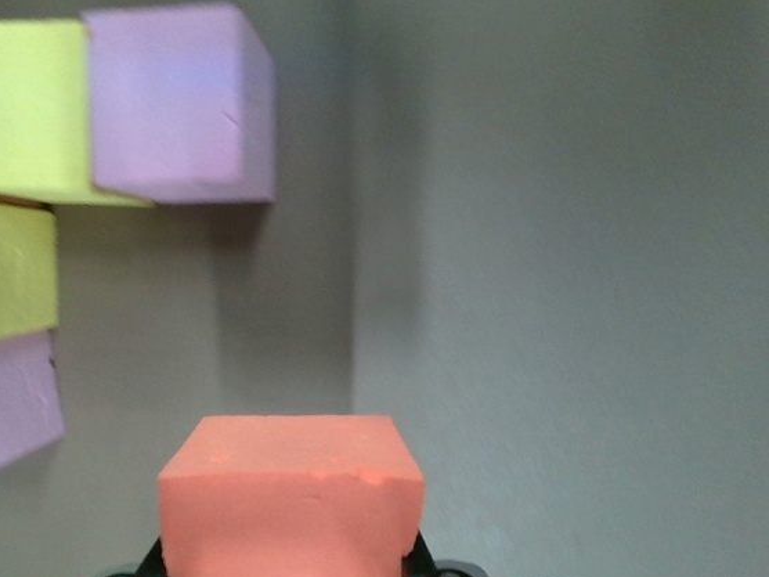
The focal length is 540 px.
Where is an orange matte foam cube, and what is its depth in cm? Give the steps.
Location: (291, 514)
Opposite edges: (162, 538), (414, 538)
Apparent size = 414 − 162 = 252 px
Real size ≈ 5.7 cm
Distance = focal length × real size ÷ apparent size = 540 × 5.7 ÷ 252 = 12.2 cm
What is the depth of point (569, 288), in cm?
24.9
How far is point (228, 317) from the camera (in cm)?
26.7
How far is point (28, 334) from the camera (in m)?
0.266
